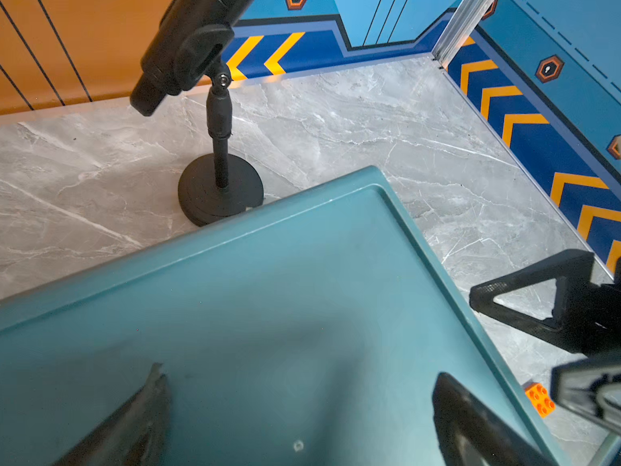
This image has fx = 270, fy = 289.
camera to the round-based stand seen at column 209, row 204 distance pls
(in mm) A rough figure will do. Digits only.
Answer: 354
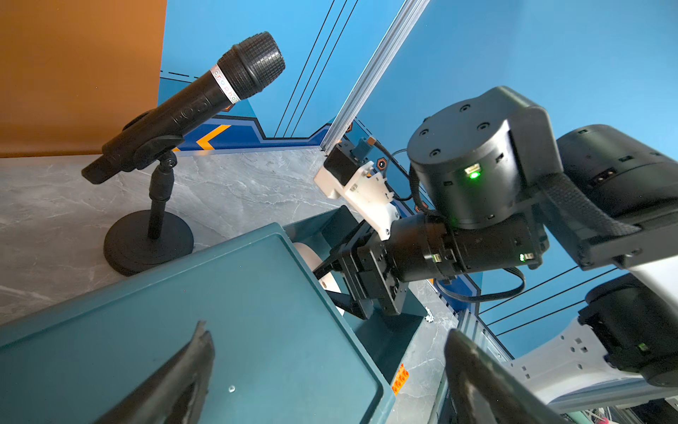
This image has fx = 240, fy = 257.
camera to the microphone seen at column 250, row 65 distance pls
(in mm) A rough figure will do. Digits only.
Answer: 231
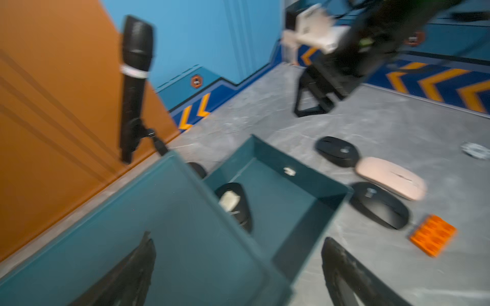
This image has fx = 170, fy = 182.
camera to the pale pinkish-cream oval computer mouse seen at column 385, row 173 distance pls
(in mm) A rough figure will do. Digits only.
Answer: 344
